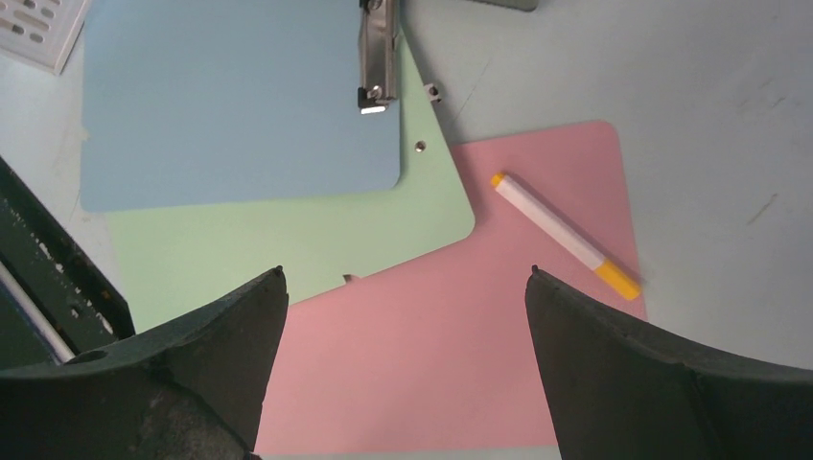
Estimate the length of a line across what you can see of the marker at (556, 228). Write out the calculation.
Actual size ≈ 12.2 cm
Edge pixels: (493, 176), (637, 295)
Size in the image = sqrt((637 - 493)^2 + (295 - 176)^2) = 187 px
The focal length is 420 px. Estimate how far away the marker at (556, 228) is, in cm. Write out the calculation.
Distance = focal length * actual size / size in the image = 420 * 12.2 / 187 = 27.4 cm
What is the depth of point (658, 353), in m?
0.076
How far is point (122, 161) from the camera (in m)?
0.369
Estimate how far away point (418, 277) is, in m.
0.304
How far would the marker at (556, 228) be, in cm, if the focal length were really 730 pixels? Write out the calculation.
Distance = focal length * actual size / size in the image = 730 * 12.2 / 187 = 47.6 cm
